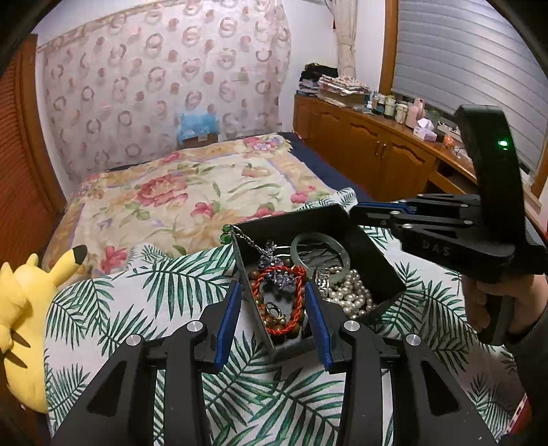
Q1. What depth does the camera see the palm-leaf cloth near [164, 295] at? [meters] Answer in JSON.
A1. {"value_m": 0.203}

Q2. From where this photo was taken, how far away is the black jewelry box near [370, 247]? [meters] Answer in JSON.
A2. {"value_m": 0.199}

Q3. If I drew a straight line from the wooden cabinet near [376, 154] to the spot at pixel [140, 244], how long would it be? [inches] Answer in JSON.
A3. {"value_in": 55.8}

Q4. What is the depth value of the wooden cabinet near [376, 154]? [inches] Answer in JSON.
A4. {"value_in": 48.6}

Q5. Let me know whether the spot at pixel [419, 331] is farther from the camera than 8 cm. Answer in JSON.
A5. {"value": true}

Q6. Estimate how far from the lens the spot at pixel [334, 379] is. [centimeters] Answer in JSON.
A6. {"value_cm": 15.2}

